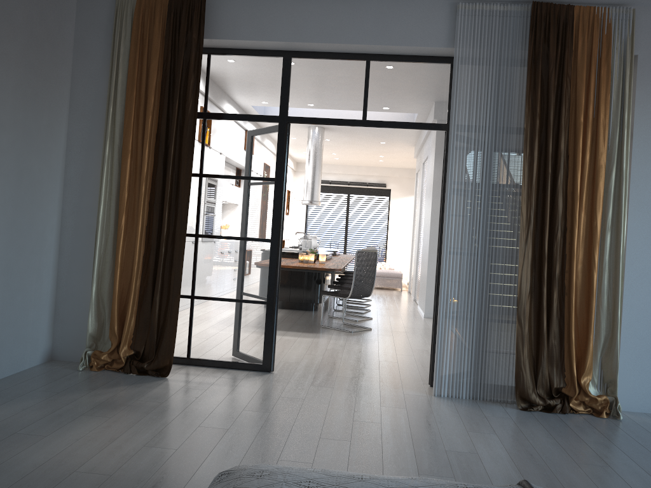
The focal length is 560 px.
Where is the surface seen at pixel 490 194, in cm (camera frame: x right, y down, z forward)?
(126, -26, 431)

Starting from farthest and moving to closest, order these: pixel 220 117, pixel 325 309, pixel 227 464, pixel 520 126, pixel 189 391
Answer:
pixel 325 309, pixel 220 117, pixel 520 126, pixel 189 391, pixel 227 464

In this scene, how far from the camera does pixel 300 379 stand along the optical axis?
4543 millimetres

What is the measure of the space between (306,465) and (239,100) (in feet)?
9.99

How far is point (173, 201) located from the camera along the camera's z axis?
4477mm

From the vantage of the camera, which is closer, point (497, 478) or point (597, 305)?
point (497, 478)

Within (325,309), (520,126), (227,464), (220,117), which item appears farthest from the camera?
(325,309)

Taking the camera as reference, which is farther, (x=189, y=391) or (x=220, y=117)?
(x=220, y=117)

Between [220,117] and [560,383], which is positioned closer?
[560,383]

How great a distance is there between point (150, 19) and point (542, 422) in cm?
426

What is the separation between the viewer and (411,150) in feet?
44.9

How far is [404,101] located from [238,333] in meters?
2.37

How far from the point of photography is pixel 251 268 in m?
4.74

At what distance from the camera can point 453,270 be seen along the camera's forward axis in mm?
4324

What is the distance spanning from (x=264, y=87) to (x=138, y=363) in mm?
2462

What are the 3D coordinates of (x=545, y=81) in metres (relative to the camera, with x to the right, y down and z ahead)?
(1.66, -1.12, 4.25)

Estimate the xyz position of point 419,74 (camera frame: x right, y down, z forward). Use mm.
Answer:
(778, -1275, 4645)

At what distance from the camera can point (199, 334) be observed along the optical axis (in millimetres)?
4770

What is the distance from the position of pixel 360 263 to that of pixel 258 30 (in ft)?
10.9

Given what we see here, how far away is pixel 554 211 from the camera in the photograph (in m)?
4.21

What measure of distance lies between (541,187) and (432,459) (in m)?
2.21

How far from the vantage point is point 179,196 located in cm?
441

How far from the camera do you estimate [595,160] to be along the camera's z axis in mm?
4209
